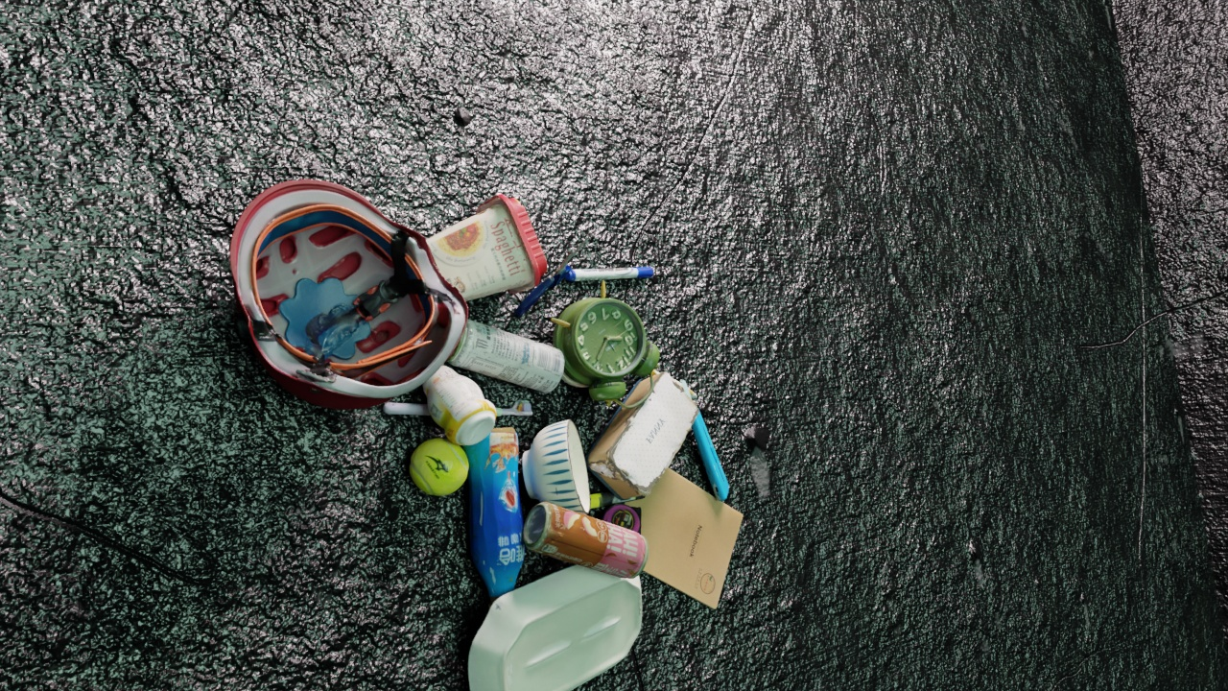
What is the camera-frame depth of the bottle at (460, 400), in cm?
99.8
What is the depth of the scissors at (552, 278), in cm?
108.6
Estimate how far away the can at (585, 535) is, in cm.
103.2
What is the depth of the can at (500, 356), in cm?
106.9
